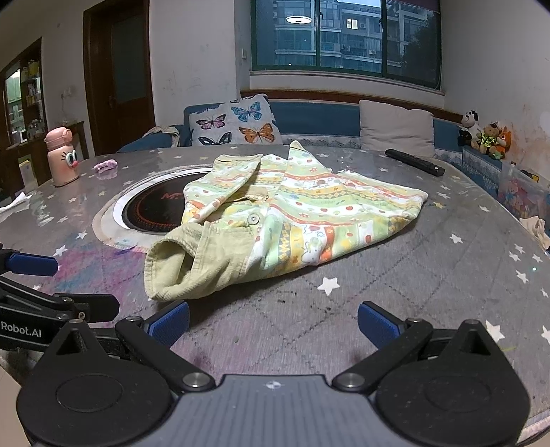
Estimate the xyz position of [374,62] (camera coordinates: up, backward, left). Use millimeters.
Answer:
(1731, -2271, -1056)

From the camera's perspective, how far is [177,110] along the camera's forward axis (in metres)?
2.073

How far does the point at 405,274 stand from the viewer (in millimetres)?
235

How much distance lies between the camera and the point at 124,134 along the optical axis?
2.401 m

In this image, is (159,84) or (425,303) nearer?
(425,303)

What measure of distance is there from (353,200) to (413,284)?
0.148m

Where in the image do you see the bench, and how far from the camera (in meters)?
(379, 295), 0.213 meters

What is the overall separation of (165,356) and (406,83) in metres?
2.993

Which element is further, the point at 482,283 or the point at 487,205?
the point at 487,205

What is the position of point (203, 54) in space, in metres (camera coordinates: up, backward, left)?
(1.430, -1.816, 0.592)

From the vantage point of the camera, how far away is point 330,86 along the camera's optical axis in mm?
2318

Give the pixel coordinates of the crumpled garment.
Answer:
(291, 214)

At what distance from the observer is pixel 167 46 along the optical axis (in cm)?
177.3

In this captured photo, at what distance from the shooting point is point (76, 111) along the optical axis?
2085mm

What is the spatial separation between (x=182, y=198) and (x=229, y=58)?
1.958m

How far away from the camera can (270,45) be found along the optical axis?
2340 mm

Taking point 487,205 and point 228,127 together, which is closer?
point 487,205

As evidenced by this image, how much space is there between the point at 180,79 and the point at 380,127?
5.527ft

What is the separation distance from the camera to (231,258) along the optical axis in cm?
20.6
